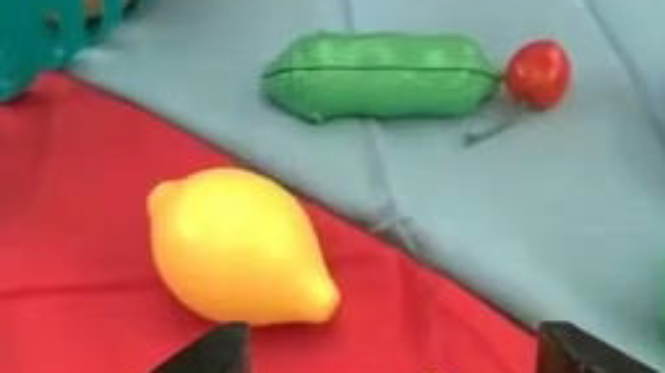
So how long's the green cucumber? 0.088m
Planning a pinch grasp: is the green cucumber narrower than the 0.013m finger gap? Answer yes or no. no
How wide do my fingers need to spread to hold the small red tomato? 0.024m
